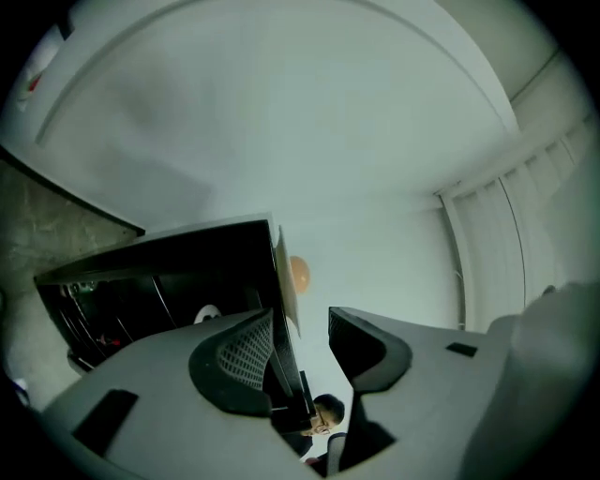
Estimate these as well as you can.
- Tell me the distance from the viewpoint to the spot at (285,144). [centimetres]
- 44.7 cm
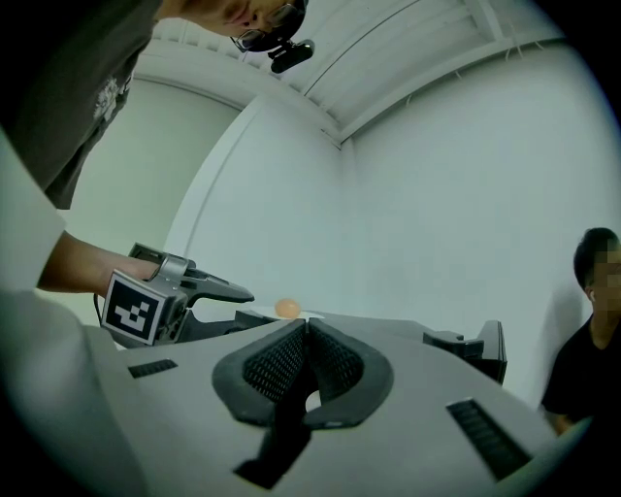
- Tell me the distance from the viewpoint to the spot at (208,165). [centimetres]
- 62.2 cm
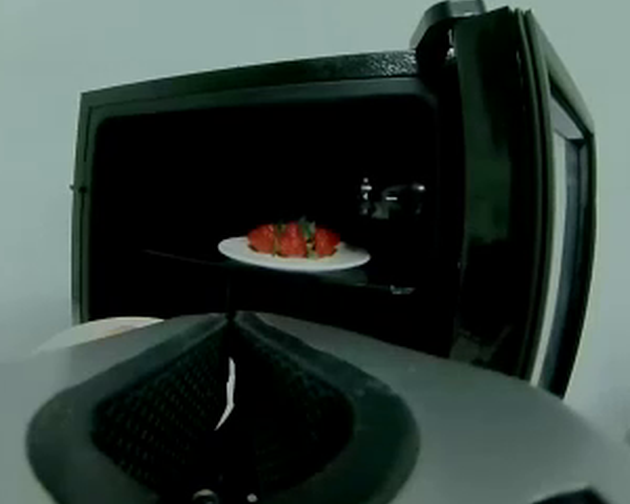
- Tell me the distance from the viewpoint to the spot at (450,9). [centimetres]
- 14.1 cm
